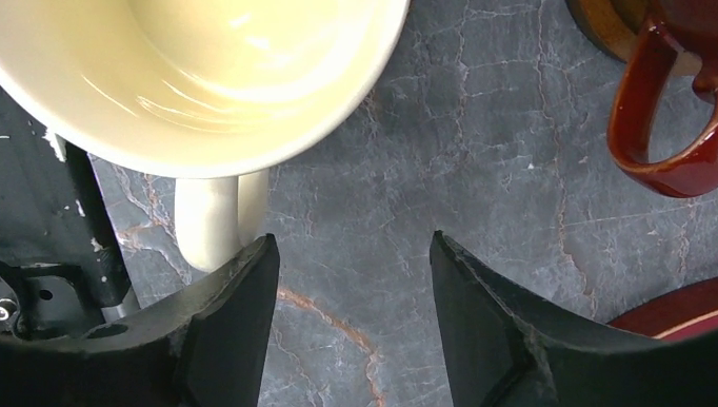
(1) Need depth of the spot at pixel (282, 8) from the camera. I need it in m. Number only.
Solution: 0.139
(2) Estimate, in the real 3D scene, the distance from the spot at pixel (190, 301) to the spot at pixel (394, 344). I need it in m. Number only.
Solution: 0.174
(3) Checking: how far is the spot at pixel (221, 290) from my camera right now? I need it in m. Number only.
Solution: 0.096
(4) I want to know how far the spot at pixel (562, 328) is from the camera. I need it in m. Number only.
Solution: 0.075
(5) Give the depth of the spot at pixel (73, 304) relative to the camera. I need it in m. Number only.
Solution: 0.220
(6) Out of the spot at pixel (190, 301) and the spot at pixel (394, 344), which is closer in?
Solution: spot at pixel (190, 301)
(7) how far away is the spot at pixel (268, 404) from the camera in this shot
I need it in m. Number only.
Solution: 0.264
